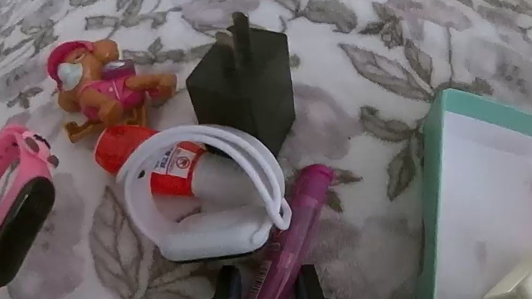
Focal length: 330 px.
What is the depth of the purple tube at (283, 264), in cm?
11.9
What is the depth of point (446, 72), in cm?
16.6
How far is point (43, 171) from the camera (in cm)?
9.7
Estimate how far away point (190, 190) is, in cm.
13.0
